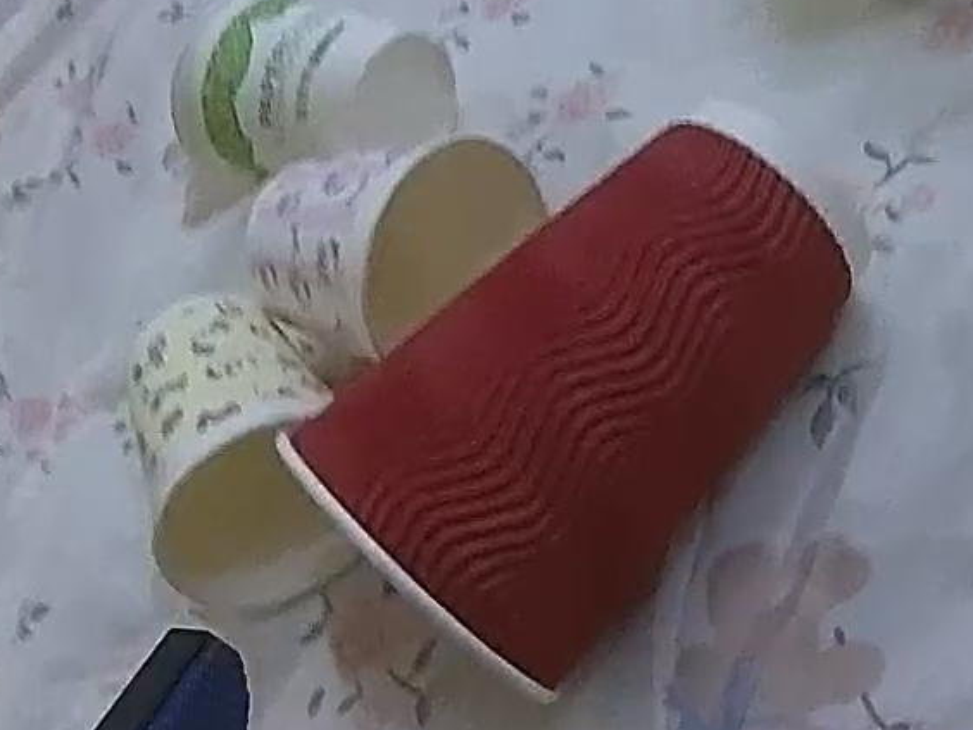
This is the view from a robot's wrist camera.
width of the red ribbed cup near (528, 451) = 69 millimetres.
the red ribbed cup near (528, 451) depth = 210 millimetres.
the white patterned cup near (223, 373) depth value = 267 millimetres.
